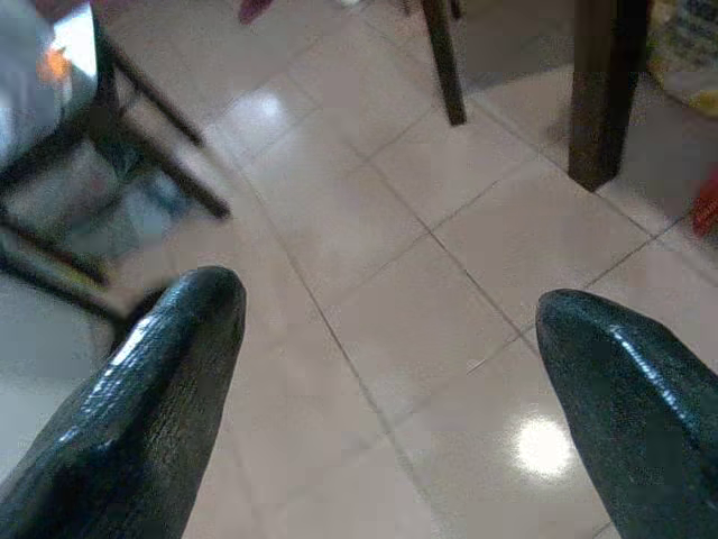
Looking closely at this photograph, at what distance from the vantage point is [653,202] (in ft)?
2.785

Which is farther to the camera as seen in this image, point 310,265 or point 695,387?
point 310,265

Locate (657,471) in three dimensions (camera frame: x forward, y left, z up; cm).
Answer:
(6.4, -4.2, -2.8)

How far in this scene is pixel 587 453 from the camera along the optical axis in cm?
8.4

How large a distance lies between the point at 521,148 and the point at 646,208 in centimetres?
27.4

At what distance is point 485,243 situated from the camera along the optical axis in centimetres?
92.3

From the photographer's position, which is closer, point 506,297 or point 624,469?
point 624,469

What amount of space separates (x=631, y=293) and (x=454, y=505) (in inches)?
18.52

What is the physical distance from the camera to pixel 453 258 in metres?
0.934

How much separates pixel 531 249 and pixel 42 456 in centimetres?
90.7

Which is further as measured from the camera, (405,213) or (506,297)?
(405,213)

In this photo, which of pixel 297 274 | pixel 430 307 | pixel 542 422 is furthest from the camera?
pixel 297 274

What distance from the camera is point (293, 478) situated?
0.863 m

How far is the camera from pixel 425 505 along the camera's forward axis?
0.756 meters

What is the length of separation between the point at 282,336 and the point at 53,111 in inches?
25.00

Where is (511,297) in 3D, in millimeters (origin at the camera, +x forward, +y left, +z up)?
(858, -281, -52)

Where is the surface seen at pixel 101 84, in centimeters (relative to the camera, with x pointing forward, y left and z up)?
(92.7, 53.3, 37.8)

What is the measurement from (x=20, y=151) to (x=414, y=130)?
2.773ft

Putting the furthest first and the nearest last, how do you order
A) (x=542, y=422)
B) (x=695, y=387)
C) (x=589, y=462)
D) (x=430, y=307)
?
(x=430, y=307) > (x=542, y=422) > (x=589, y=462) > (x=695, y=387)

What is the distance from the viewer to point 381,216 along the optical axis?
105.4 cm

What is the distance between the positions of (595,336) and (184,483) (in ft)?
0.235

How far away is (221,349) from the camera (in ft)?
0.287

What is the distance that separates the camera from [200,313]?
0.256 ft
